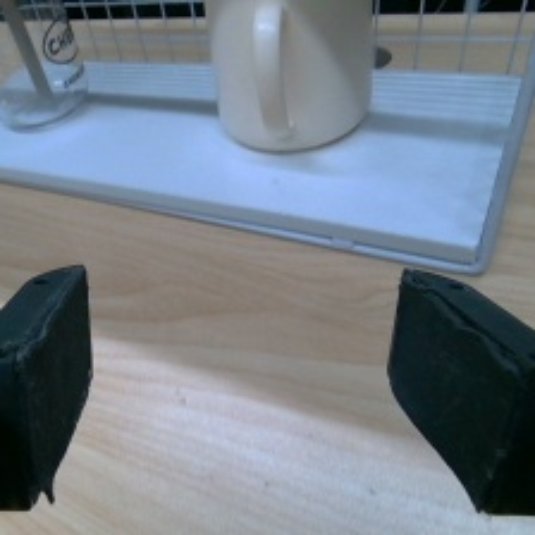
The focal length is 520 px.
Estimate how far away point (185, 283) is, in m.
0.247
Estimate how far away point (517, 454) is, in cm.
7.1
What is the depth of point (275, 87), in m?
0.221
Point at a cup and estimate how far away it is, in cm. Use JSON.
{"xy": [290, 44], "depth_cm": 23.2}
